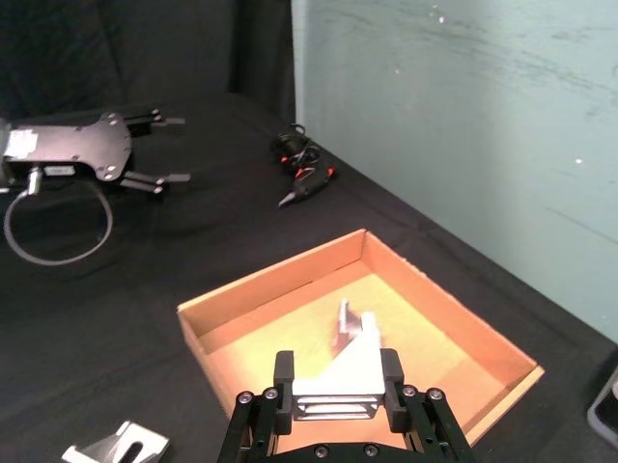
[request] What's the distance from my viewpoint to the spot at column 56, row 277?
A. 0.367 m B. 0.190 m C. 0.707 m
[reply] A
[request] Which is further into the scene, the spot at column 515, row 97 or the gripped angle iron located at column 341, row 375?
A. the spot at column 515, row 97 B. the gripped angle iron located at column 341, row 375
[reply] A
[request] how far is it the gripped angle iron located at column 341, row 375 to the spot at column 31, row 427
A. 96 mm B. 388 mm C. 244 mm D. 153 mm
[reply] C
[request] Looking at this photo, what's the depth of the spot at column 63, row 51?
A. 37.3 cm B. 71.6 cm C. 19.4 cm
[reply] B
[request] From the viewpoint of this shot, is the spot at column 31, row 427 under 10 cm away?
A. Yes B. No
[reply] B
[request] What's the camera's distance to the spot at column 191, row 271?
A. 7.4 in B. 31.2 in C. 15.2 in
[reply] C
